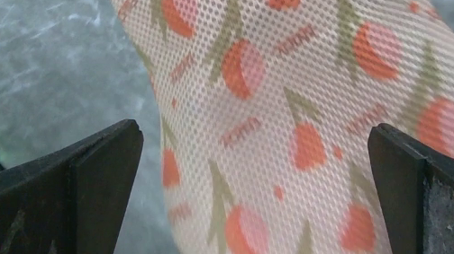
**Should the end effector go left or right so it's aligned with the bag near (304, 41)? Tell me briefly.**
Should be right.

**What forward distance along the gripper's pointing direction separates the fingertips from the bag near (304, 41) (mm)? Tell me briefly.**
The bag near (304, 41): 57 mm.

